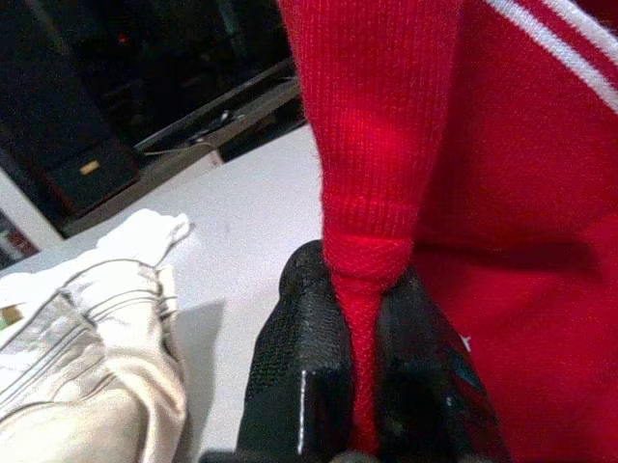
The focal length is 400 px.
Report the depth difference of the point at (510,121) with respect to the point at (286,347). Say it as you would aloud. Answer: Two centimetres
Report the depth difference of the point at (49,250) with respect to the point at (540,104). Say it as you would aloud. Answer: Sixty-six centimetres
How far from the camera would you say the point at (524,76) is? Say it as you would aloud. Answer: Eight centimetres
